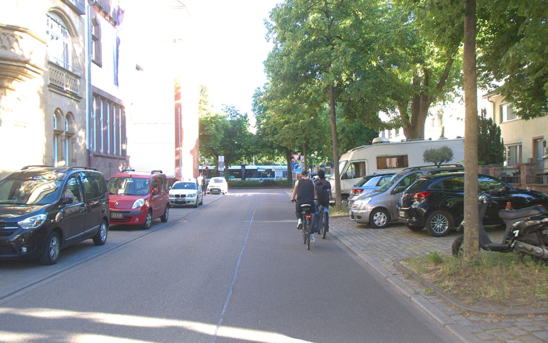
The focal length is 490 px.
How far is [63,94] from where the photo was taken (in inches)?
717

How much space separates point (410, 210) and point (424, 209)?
44 cm

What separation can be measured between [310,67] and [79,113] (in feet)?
31.6

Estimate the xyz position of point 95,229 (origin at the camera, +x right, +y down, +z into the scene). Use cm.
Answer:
(-410, 126, 1121)

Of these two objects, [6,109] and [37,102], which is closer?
[6,109]

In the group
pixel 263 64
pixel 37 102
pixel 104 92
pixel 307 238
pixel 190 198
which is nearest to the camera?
pixel 307 238

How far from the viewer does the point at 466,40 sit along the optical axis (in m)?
6.99

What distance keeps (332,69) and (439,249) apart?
8608mm

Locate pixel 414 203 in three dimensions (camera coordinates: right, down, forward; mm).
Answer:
(3482, 762, 12029)

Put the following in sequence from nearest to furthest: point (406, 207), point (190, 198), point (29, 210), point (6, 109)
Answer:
1. point (29, 210)
2. point (406, 207)
3. point (6, 109)
4. point (190, 198)

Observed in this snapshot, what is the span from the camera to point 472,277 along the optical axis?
670 centimetres

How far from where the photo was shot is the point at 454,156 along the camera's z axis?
21355 millimetres

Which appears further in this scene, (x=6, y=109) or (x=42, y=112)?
(x=42, y=112)

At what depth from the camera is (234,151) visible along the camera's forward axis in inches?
2643

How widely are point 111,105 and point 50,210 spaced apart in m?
16.1

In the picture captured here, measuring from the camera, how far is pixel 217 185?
145ft

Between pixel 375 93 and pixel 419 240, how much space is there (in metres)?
8.09

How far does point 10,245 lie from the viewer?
335 inches

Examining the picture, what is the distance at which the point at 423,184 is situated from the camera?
12.7 m

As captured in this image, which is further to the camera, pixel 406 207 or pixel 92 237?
pixel 406 207

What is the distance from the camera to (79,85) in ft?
65.3

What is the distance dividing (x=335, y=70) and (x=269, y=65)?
319 centimetres

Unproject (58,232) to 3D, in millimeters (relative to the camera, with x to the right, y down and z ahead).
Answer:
(-4134, 1124, 9393)
